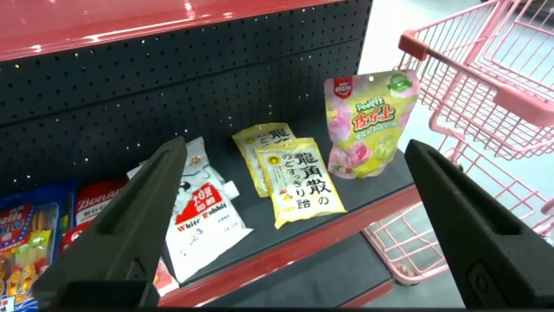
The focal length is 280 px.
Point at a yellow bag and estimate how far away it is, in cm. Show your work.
Position in the image: (300, 187)
Edges: (267, 188), (327, 173)
Apparent span = √((327 - 267)² + (188 - 173)²) = 62 px
Physical span ≈ 12.2 cm
Depth = focal length · physical span / apparent span = 280 · 12.2 / 62 = 55.1 cm
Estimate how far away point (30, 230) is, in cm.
46.3
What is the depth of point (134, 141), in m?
0.564
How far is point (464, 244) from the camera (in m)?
0.088
